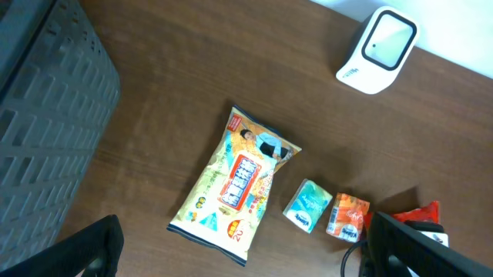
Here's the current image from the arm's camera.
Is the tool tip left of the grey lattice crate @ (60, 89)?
Nope

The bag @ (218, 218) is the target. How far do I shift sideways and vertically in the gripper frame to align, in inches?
Left by 1.8 in; down by 8.4 in

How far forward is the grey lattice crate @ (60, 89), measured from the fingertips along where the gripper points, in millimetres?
Approx. 156 mm

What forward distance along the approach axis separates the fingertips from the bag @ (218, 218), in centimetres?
Approx. 22.9 cm

